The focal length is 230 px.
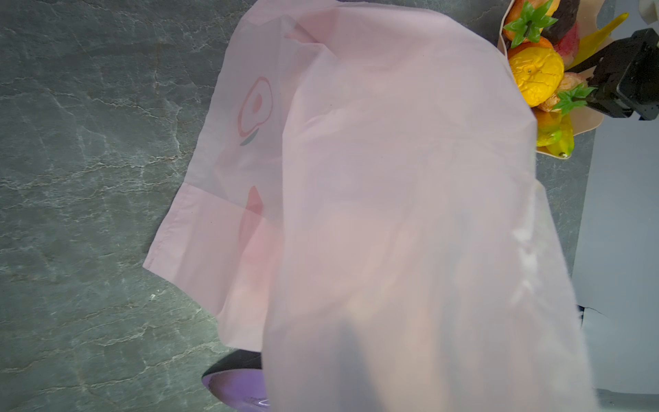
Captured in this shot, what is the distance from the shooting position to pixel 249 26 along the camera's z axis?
0.226m

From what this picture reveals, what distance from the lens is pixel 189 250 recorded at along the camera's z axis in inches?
9.21

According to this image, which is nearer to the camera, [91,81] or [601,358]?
[91,81]

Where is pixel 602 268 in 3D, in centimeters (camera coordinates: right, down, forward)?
(59.3, 13.6, 50.8)

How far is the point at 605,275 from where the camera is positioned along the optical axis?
508mm

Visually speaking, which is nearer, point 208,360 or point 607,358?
point 208,360

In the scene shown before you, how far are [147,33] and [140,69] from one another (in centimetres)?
3.0

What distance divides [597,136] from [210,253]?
0.755 m

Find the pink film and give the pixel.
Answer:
(392, 178)

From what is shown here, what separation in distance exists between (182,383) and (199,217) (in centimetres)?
17.3

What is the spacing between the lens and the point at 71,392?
21.7cm

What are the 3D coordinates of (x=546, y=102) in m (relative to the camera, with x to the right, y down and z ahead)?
(0.289, -0.127, 0.314)

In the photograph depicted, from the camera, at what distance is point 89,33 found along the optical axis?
0.191 meters

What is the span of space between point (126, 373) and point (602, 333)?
914 millimetres

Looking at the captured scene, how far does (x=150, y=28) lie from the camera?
0.671ft

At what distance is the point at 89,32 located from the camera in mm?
191

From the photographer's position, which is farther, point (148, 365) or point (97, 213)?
point (148, 365)

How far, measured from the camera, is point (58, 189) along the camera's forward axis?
0.644 ft
